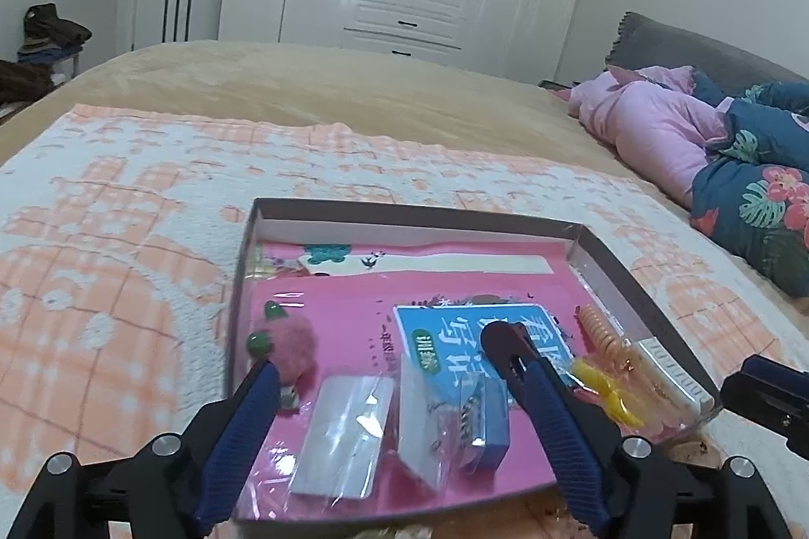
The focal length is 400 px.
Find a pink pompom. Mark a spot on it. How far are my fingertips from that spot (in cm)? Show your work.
Where the fingertips would meet: at (398, 370), depth ~ 13.1 cm
Pink pompom: at (293, 337), depth ~ 19.6 cm
Ahead = object depth - fingertip depth = 19.6 - 13.1 = 6.5 cm
Right of the fingertips ~ -5.3 cm
Down from the fingertips ~ 0.2 cm
Total distance = sqrt(ahead**2 + right**2 + down**2) = sqrt(6.5**2 + (-5.3)**2 + 0.2**2) = 8.4 cm
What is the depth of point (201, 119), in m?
0.491
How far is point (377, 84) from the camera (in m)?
0.903
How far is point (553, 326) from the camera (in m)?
0.289
